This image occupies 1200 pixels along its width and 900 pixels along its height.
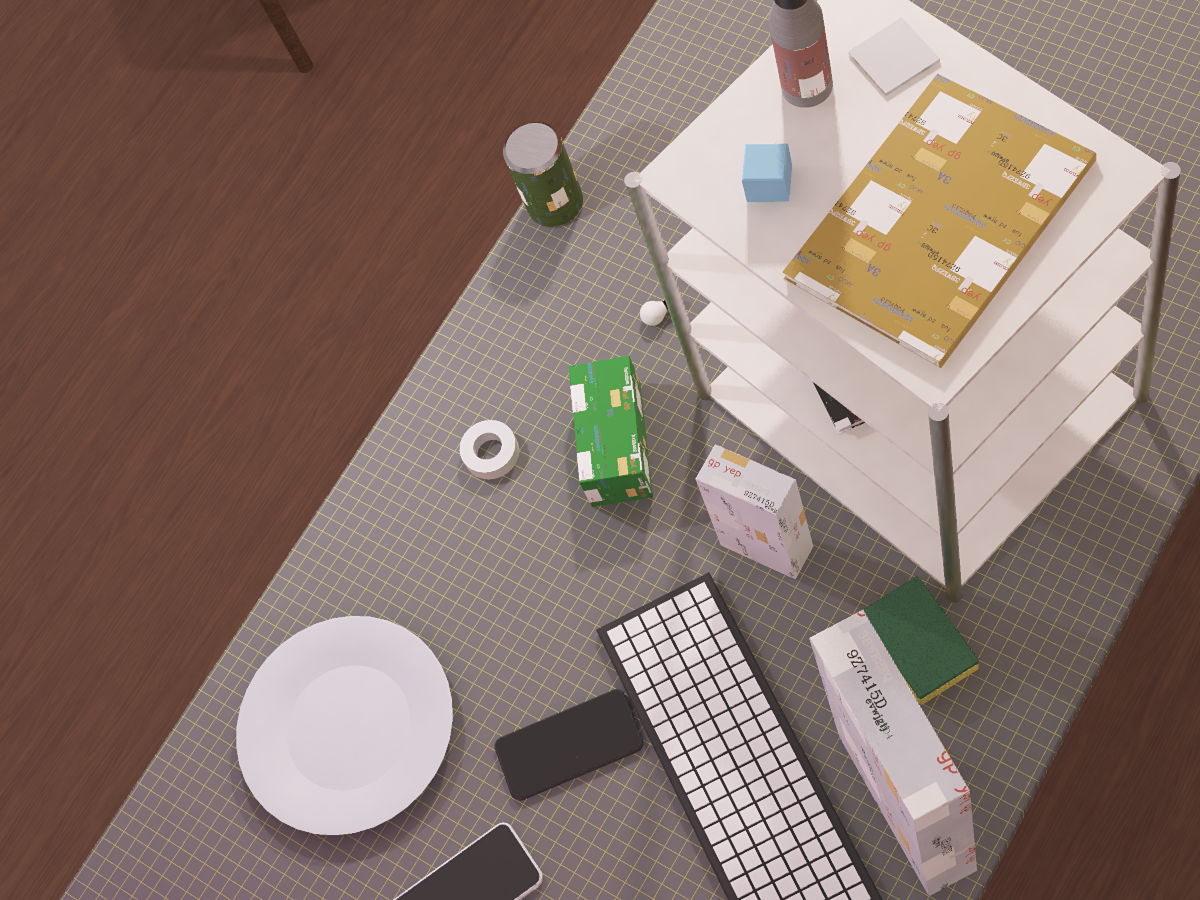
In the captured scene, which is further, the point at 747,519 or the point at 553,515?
the point at 553,515

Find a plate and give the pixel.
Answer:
[344,725]

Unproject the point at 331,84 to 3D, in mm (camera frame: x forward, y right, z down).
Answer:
(3401, -476, -648)

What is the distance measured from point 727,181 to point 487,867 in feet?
2.35

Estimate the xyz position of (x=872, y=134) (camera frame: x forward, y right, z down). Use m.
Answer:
(1.645, 0.234, -0.270)

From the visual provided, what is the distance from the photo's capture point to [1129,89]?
210.9 cm

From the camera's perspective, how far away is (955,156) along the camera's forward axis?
5.273 ft

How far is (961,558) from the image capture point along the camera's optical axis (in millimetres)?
1920

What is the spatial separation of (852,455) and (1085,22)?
656mm

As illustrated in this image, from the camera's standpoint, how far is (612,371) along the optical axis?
2016 mm

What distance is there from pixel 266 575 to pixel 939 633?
4.716ft

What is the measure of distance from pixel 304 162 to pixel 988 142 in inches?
76.53

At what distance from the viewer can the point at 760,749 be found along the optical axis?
187.0cm

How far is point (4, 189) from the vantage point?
11.314ft

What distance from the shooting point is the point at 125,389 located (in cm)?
322.2

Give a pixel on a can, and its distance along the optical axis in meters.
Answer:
(543, 174), 2.081 meters

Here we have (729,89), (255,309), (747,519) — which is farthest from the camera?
(255,309)

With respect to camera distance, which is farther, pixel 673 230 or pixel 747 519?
pixel 673 230

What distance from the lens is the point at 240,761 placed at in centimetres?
196.9
